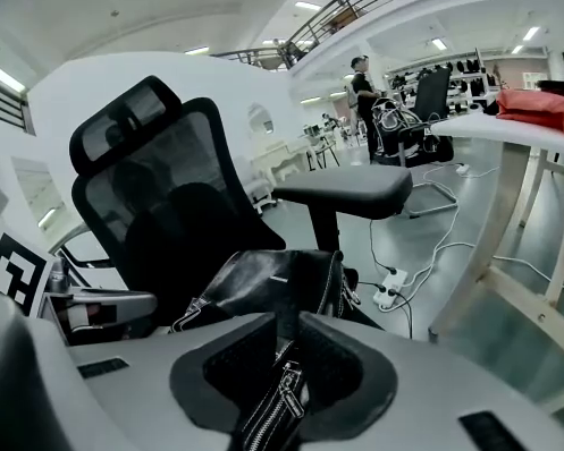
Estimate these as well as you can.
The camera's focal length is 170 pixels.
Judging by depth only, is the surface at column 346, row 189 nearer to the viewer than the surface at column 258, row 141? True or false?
True

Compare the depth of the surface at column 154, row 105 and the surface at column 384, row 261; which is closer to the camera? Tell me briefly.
the surface at column 154, row 105

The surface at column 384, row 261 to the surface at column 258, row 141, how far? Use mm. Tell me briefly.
They're about 2472 millimetres apart.

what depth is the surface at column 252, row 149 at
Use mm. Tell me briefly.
Estimated at 2502 millimetres.

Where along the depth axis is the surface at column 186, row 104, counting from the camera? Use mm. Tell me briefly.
It's about 396 millimetres away.

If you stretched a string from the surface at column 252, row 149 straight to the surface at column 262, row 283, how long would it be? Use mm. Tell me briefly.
Roughly 2607 millimetres.

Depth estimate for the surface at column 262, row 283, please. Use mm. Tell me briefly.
Roughly 269 millimetres.

